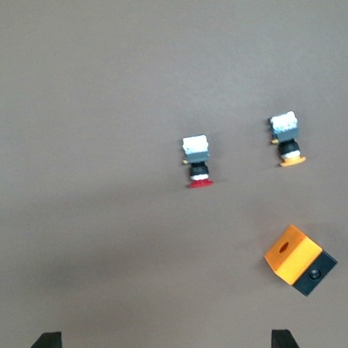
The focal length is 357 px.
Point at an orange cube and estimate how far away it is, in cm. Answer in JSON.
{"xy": [299, 259], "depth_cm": 51.9}
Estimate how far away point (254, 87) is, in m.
0.540
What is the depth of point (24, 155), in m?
0.553
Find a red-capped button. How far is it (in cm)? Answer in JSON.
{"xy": [197, 161], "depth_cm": 53.9}
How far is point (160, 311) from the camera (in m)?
0.612
